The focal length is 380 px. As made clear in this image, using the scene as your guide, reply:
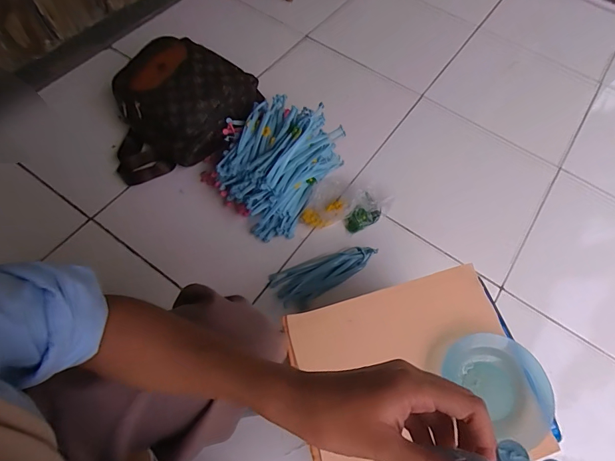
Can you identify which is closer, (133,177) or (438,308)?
(438,308)

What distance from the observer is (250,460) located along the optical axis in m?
0.62

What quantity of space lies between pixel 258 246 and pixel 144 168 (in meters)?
0.30

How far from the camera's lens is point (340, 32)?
1189 mm

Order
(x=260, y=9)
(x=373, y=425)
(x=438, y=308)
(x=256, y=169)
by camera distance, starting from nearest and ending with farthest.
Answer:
(x=373, y=425)
(x=438, y=308)
(x=256, y=169)
(x=260, y=9)

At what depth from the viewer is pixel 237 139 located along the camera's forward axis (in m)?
0.80

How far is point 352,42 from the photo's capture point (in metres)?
1.23

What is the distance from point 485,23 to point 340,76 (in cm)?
53.0

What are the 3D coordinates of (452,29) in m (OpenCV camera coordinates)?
(0.478, -0.664, 1.240)

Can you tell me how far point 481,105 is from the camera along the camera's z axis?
4.567 ft

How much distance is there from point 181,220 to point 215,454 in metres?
0.46

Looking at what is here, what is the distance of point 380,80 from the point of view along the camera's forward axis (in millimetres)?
1018

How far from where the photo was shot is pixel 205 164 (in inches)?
34.02

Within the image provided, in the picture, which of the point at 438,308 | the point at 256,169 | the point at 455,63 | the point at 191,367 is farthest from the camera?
the point at 455,63

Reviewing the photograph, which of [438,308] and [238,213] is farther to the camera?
[238,213]

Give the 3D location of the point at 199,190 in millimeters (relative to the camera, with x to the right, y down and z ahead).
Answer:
(-240, -90, 835)

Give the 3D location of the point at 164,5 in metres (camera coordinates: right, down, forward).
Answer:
(-0.400, -0.630, 1.050)

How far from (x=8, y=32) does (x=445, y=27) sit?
47.12 inches

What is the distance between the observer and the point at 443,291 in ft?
1.65

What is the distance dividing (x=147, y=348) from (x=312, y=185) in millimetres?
560

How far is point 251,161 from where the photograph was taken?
75.5 cm

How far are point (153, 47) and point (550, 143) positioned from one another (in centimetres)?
136.2

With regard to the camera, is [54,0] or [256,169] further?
[54,0]
